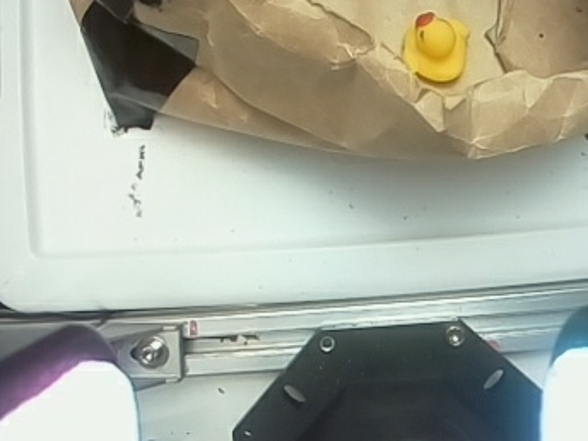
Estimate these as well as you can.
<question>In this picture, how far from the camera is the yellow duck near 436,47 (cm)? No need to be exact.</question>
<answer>~26 cm</answer>
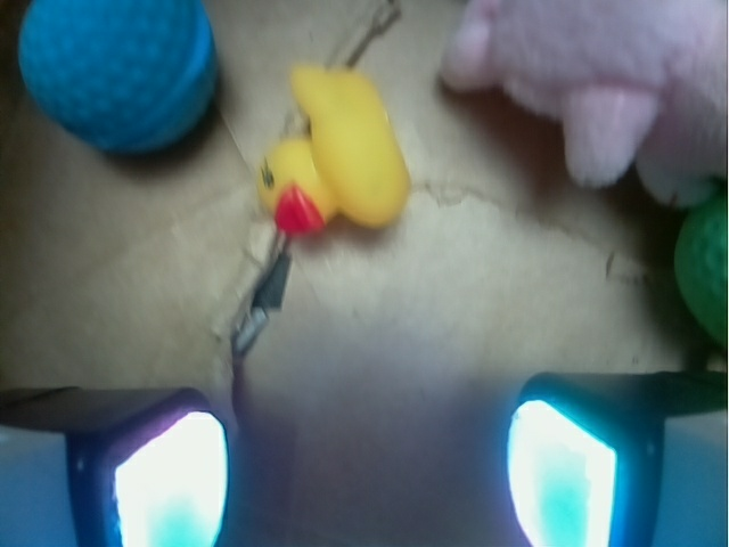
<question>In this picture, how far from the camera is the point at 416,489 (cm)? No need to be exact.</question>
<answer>~9 cm</answer>
